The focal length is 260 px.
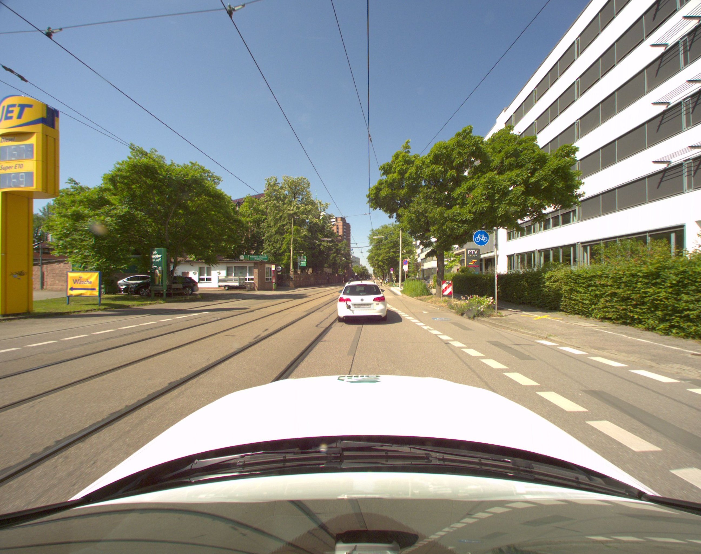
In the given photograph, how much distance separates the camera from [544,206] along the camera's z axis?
36.9 feet

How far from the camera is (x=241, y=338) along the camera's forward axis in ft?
22.0

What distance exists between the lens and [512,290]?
14220 mm

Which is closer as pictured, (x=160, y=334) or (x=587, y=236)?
(x=160, y=334)

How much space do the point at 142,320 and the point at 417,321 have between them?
10.4m

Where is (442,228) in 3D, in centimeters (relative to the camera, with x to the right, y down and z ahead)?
(354, -186, 1067)

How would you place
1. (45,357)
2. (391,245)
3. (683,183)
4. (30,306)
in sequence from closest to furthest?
(45,357) → (30,306) → (683,183) → (391,245)

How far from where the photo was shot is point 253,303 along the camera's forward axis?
55.9ft

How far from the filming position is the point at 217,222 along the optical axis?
21654mm

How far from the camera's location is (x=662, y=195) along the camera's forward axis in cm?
1405

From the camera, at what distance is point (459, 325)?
8.43m

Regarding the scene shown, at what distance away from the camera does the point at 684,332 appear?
6216mm

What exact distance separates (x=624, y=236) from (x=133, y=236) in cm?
3209

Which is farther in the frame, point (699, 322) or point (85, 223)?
point (85, 223)

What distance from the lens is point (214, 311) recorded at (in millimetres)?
12723

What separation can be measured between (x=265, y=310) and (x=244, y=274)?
21084mm

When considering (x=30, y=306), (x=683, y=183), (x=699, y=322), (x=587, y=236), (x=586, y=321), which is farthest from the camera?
(x=587, y=236)

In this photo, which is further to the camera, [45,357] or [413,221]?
[413,221]

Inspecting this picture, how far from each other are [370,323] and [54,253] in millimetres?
18601

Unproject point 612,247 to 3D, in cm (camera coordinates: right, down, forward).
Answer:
(1395, -152, 1423)

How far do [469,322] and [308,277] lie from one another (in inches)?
1690

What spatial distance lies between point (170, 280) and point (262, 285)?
42.2 ft

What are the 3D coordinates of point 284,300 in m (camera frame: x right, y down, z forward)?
(-5.12, 1.78, 19.00)
